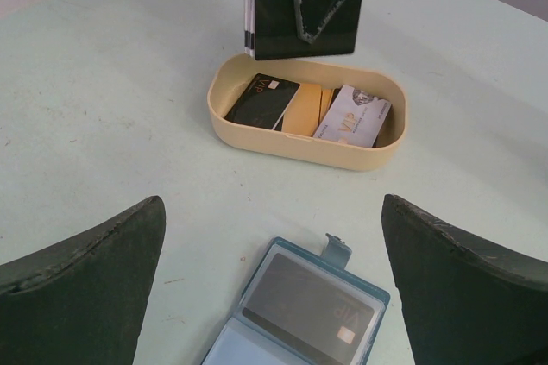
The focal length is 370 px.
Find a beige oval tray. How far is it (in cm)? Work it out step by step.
Location: (297, 147)
Edge pixels: (208, 93), (406, 128)
Size in the image = √((406 − 208)² + (128 − 93)²) = 201 px
Actual size ≈ 19.1 cm
Distance = focal length × actual size ÷ size in the image = 370 × 19.1 ÷ 201 = 35.2 cm
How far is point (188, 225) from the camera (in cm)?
32.4
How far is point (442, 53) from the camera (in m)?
0.46
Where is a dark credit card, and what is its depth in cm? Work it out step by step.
Location: (309, 313)
Edge pixels: (258, 282), (359, 344)
Size in the image = √((359 − 258)² + (344 − 282)²) = 119 px
Actual size ≈ 8.5 cm
Distance = focal length × actual size ÷ size in the image = 370 × 8.5 ÷ 119 = 26.4 cm
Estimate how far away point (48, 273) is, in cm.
7.5
